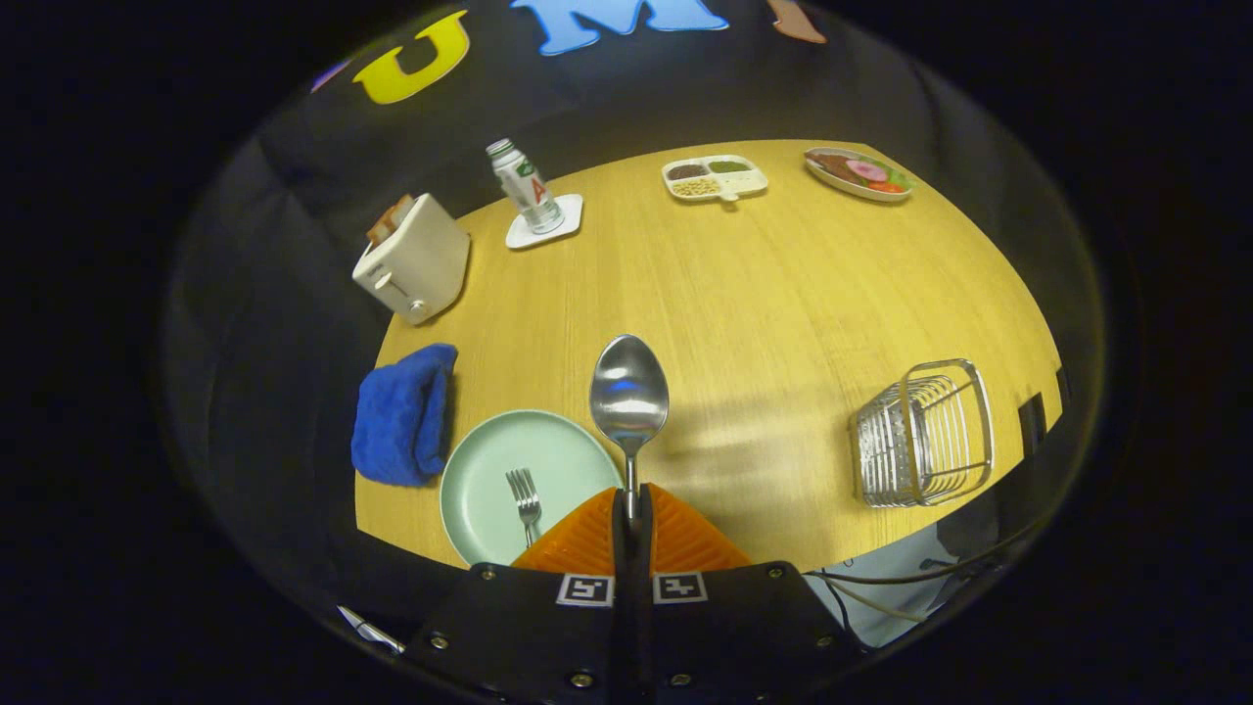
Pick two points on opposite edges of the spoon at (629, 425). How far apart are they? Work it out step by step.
True size ≈ 3.3 cm
Edges: (603, 434), (667, 413)
Apparent size = √((667 - 603)² + (434 - 413)²) = 67 px
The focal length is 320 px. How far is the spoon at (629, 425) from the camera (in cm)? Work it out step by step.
Distance from the camera = focal length · true size / apparent size = 320 · 3.3 / 67 = 15.8 cm
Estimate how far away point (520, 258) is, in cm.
46.9
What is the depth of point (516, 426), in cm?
28.6
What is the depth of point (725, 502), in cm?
21.8
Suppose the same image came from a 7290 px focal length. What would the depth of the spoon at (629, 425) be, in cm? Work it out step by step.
Distance from the camera = focal length · true size / apparent size = 7290 · 3.3 / 67 = 359.1 cm
